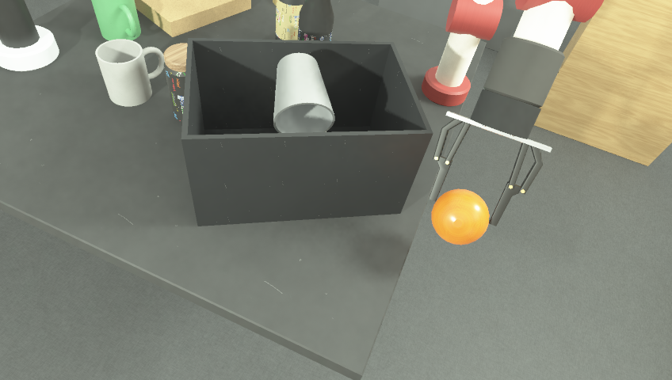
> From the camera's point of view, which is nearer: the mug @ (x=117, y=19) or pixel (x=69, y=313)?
The mug @ (x=117, y=19).
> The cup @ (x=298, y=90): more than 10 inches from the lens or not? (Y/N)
Y.
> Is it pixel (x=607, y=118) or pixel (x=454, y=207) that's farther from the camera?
Pixel (x=607, y=118).
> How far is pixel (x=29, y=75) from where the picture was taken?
30.4 inches.
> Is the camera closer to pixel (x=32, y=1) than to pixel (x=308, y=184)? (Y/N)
N.
